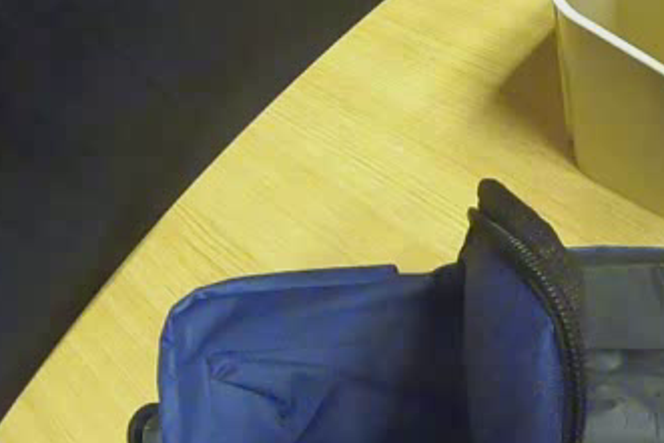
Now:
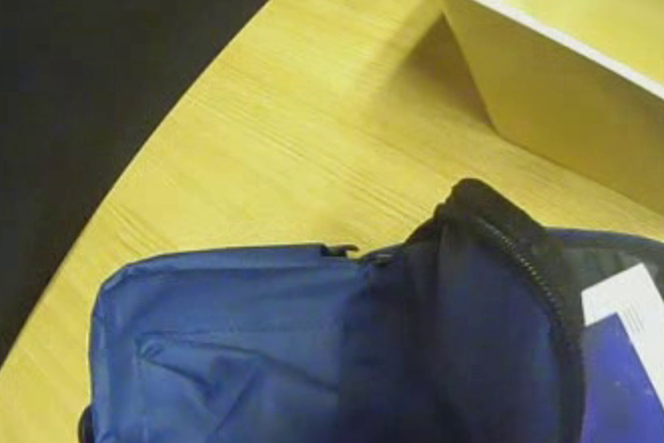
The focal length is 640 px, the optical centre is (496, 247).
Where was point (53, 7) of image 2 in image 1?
[170, 2]
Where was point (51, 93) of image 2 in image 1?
[151, 88]
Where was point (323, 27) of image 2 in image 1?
[412, 55]
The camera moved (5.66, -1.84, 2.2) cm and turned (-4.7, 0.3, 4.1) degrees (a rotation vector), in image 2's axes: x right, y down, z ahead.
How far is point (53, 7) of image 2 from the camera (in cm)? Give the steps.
In image 1: (170, 2)
Lens distortion: too large to triangulate
Depth by eye: about 31.0 cm
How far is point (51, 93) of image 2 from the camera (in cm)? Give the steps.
In image 1: (151, 88)
Lens distortion: too large to triangulate
Depth by eye: about 35.6 cm
